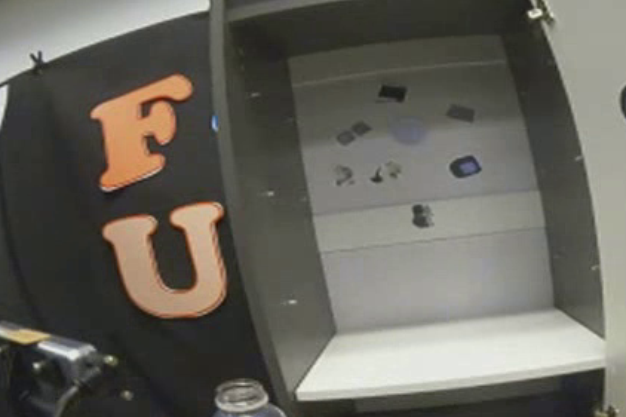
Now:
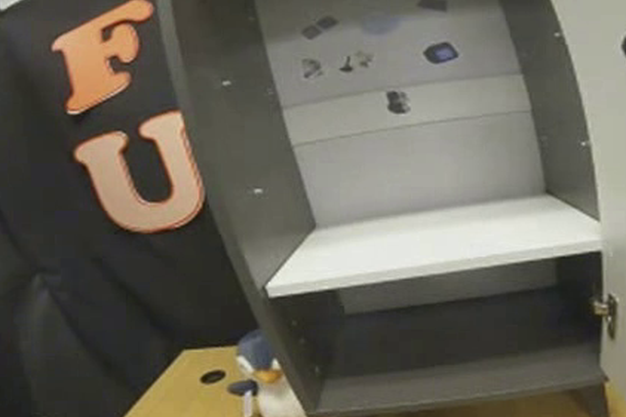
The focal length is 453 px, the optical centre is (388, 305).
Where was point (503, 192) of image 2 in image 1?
[515, 306]
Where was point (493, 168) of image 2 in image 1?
[507, 283]
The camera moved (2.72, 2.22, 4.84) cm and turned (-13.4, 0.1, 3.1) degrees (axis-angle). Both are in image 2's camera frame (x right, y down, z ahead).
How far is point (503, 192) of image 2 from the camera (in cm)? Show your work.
Same point in image 1: (515, 306)
Lens distortion: too large to triangulate
Depth ≈ 74.6 cm
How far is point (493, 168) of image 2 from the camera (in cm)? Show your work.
Same point in image 1: (507, 283)
Lens distortion: too large to triangulate
Depth ≈ 72.7 cm
